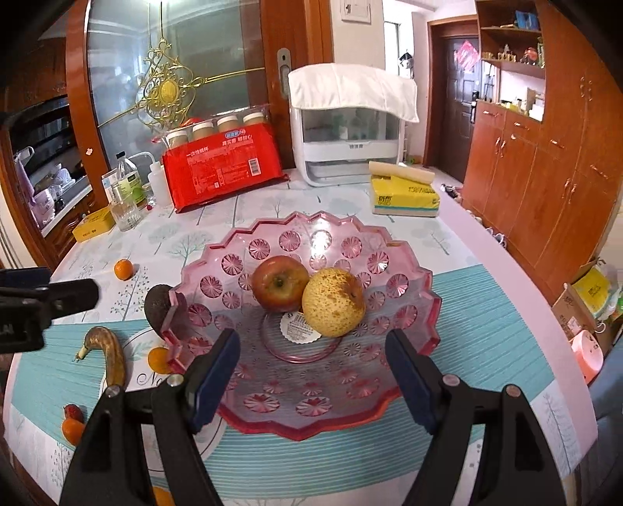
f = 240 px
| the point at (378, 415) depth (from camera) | 131 mm |
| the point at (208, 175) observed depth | 492 mm |
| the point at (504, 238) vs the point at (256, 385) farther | the point at (504, 238) |
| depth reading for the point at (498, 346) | 219 mm |
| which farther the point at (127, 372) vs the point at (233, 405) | the point at (127, 372) |
